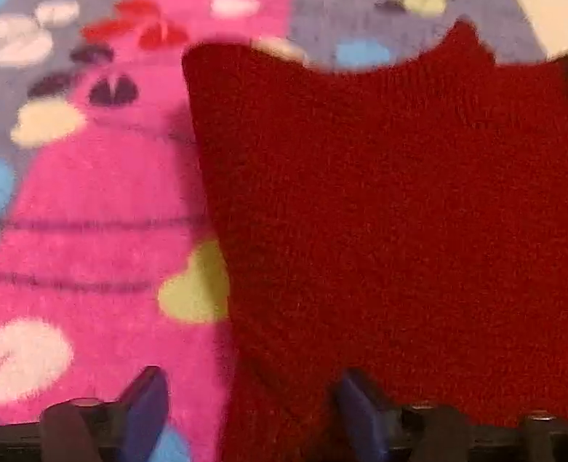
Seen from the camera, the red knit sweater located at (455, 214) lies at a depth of 22.0 centimetres.
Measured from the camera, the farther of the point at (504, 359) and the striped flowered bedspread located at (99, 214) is the striped flowered bedspread located at (99, 214).
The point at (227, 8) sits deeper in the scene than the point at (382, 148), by 11.0 centimetres.
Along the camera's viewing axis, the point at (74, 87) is 26.9 centimetres out.
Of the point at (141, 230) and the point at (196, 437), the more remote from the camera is the point at (141, 230).
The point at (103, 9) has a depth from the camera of 32.3 centimetres.
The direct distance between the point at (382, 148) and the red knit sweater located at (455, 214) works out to 4.2 centimetres.
